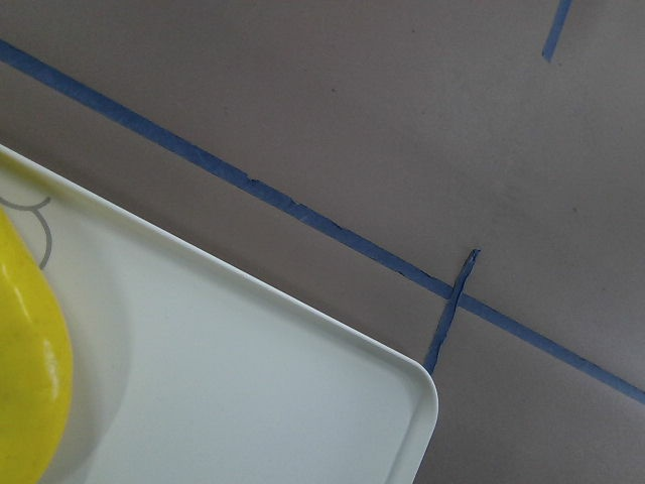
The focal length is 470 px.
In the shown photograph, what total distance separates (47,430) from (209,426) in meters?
0.083

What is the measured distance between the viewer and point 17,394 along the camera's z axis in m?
0.212

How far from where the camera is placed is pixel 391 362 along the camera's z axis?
1.010 feet

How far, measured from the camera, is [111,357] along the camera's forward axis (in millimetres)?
250

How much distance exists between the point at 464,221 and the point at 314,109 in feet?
0.438

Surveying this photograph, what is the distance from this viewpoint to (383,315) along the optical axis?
313 millimetres

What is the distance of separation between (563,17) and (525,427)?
0.327m

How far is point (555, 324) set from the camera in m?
0.368

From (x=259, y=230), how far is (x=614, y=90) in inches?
13.15

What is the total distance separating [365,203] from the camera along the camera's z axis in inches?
12.20

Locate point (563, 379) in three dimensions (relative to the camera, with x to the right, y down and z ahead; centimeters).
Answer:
(19.0, 10.7, 37.0)

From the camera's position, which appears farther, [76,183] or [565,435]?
[565,435]

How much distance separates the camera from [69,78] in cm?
24.9

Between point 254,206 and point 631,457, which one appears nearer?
point 254,206

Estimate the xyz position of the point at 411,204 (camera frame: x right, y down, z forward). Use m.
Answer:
(0.061, -0.028, 0.323)

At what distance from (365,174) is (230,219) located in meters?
0.095

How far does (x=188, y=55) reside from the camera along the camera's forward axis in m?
0.272

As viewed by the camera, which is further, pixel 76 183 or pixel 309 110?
pixel 309 110

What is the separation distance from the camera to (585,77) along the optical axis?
38.7 centimetres

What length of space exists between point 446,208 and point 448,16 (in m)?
0.139

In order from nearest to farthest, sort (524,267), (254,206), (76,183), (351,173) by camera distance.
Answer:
(76,183)
(254,206)
(351,173)
(524,267)

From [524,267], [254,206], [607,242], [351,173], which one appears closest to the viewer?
[254,206]

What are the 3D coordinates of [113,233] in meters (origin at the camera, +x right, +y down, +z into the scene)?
(-0.113, -0.006, 0.252)
